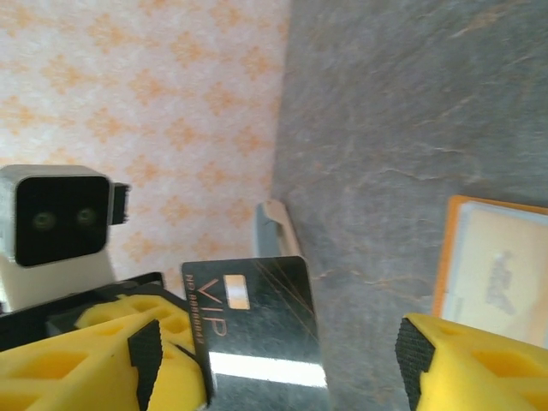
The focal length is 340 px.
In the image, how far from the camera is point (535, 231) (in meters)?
0.169

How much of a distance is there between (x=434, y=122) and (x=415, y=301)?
136mm

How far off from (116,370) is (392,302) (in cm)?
25.5

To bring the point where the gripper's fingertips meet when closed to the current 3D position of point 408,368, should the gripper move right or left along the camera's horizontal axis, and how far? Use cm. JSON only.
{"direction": "right", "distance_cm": 3.4}

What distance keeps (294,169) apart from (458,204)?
11.72 inches

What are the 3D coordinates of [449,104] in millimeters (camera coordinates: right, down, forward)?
(121, -70, 235)

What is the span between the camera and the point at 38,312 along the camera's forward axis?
147 millimetres

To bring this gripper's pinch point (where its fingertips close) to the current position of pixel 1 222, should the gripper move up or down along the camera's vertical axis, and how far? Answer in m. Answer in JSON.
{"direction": "up", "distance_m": 0.027}

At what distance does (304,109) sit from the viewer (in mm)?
473

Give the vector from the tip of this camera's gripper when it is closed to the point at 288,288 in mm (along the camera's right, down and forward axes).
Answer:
(3, -11, 2)

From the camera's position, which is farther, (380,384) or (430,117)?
(380,384)

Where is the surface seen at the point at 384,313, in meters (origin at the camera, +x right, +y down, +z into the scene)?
(0.093, 0.097, 0.291)

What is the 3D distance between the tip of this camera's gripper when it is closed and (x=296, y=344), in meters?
0.008

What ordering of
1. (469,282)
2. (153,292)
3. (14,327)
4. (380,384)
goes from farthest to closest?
(380,384), (469,282), (153,292), (14,327)

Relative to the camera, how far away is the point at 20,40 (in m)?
0.493

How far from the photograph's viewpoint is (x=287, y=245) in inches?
18.42

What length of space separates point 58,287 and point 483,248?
0.232 m

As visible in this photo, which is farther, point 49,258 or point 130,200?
point 130,200

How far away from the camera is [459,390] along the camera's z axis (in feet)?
0.209

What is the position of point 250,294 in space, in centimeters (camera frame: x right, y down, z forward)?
(-0.8, 2.8, 10.3)

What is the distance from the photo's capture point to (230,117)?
609 mm

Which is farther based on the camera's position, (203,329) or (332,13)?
(332,13)

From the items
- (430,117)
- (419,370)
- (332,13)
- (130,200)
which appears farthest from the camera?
(130,200)

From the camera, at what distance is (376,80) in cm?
31.6

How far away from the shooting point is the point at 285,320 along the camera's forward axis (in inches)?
3.81

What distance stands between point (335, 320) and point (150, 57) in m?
0.496

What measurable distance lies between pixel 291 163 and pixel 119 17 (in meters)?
0.361
